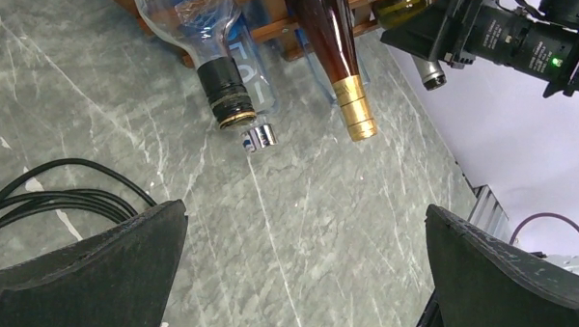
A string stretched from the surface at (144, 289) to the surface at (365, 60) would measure 64.1 cm.
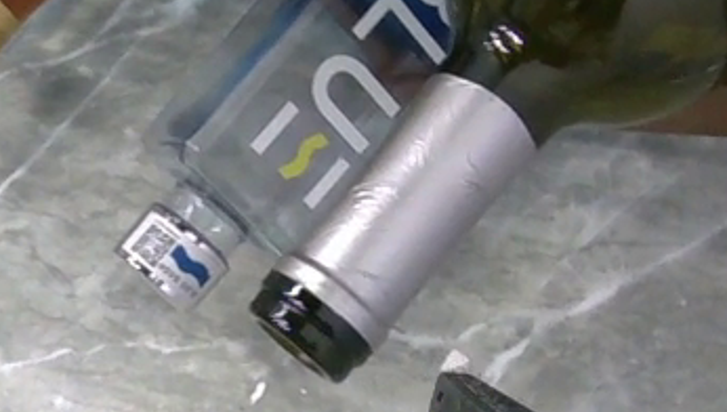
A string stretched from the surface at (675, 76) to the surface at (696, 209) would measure 16.2 cm.
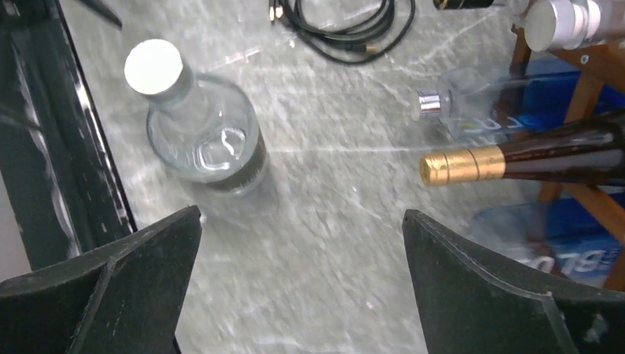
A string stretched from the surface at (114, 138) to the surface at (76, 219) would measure 10.2 cm.
